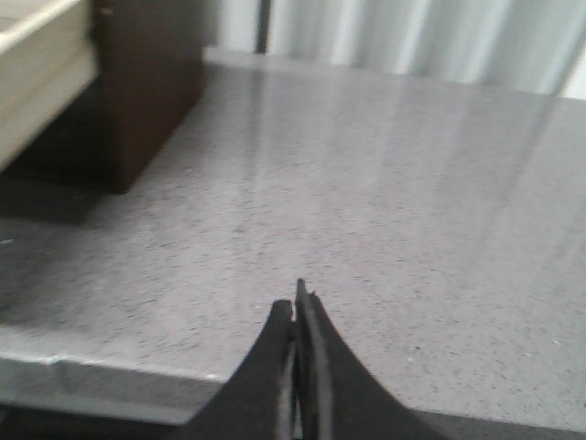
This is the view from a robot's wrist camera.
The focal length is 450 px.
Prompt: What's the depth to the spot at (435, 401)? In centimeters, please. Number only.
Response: 28.2

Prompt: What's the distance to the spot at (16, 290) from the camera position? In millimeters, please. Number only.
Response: 316

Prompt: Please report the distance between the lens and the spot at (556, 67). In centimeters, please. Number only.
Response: 75.6

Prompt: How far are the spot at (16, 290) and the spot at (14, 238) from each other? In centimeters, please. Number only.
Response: 5.8

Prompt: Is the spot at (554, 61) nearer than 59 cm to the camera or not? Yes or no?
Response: No.

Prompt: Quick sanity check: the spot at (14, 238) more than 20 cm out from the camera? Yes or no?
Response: Yes.

